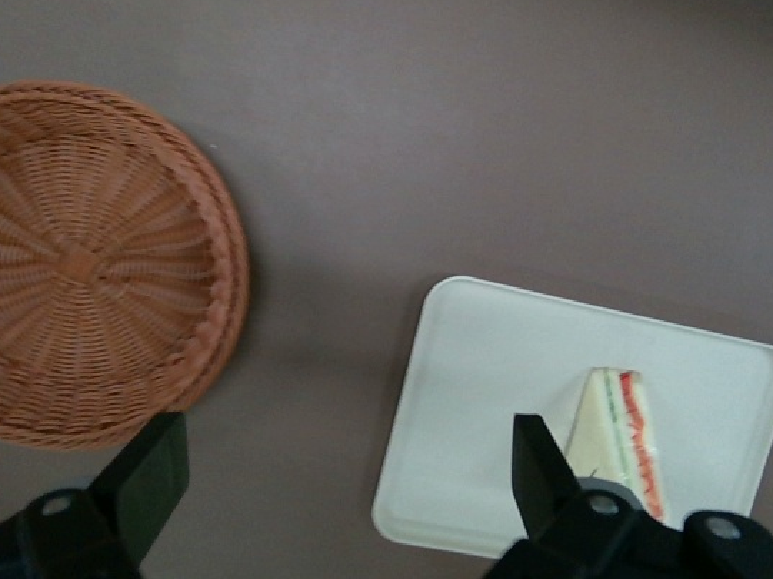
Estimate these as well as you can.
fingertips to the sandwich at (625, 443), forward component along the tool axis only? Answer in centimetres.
29.0 centimetres.
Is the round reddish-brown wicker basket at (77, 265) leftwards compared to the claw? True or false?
True.
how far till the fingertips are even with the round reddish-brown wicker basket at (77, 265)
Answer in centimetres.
31.1 centimetres.
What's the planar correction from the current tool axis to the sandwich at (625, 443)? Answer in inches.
8.4 inches to the right, then 6.8 inches down.
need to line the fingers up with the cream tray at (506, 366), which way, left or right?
Right.
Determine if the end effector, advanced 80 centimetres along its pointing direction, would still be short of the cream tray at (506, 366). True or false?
False.
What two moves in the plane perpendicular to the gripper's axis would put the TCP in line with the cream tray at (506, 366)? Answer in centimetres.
11.9 centimetres to the right, then 12.3 centimetres down.
